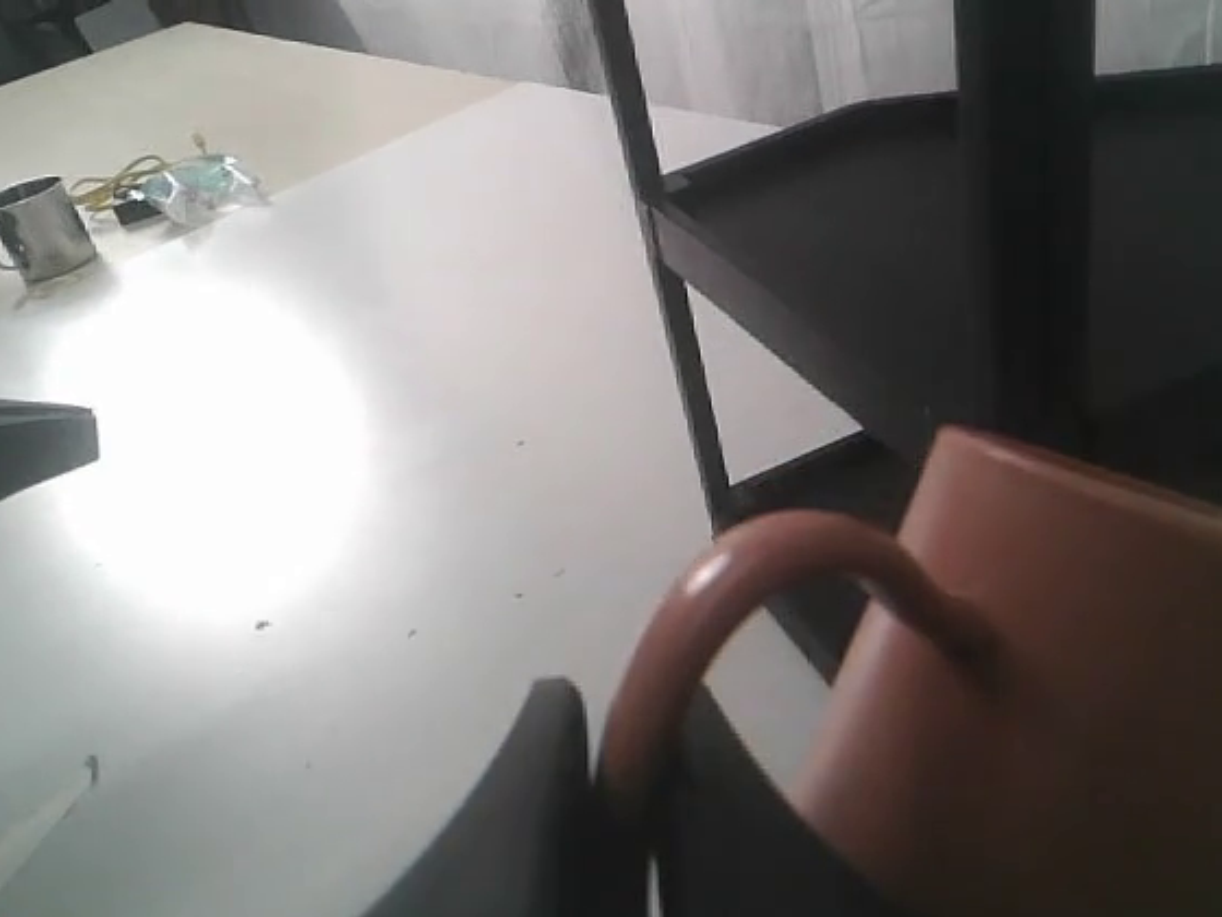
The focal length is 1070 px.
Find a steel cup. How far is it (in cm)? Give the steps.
Location: (31, 223)
Edges: (7, 189), (52, 279)
Size in the image = √((52 − 7)² + (279 − 189)²) = 101 px
Actual size ≈ 11.3 cm
Distance from the camera = focal length × actual size / size in the image = 1070 × 11.3 / 101 = 119.7 cm
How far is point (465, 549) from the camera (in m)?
0.581
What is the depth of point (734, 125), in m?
1.046
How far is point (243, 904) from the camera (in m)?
0.420
